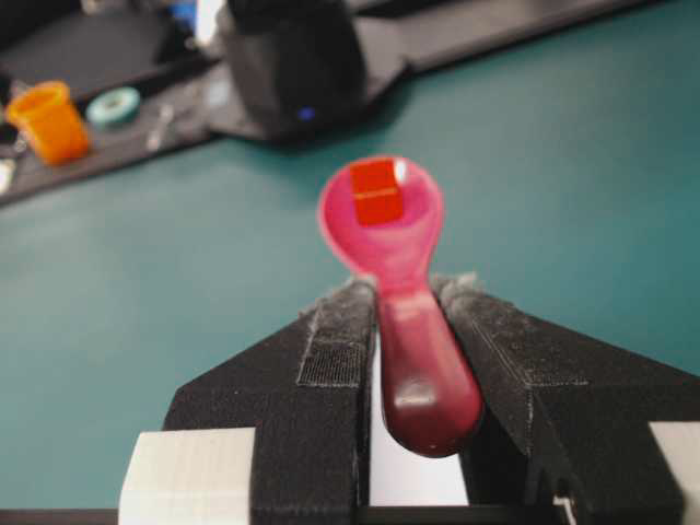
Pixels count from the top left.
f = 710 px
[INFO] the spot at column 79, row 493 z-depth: 417 mm
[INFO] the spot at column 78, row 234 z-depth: 620 mm
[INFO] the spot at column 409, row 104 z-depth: 645 mm
